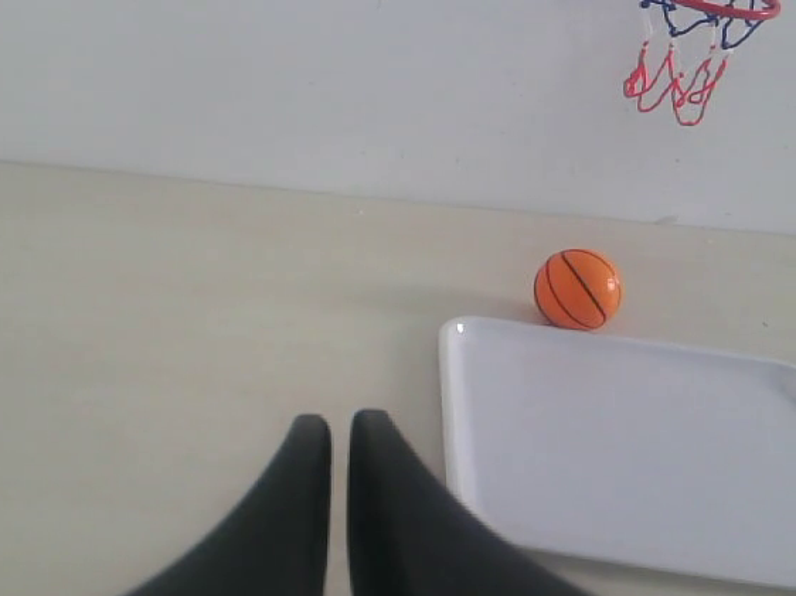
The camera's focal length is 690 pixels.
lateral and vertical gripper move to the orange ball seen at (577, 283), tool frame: right by 16.8 centimeters / down by 8.7 centimeters
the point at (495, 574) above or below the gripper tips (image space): below
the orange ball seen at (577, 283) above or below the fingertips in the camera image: above
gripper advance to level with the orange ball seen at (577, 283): 37.4 centimeters
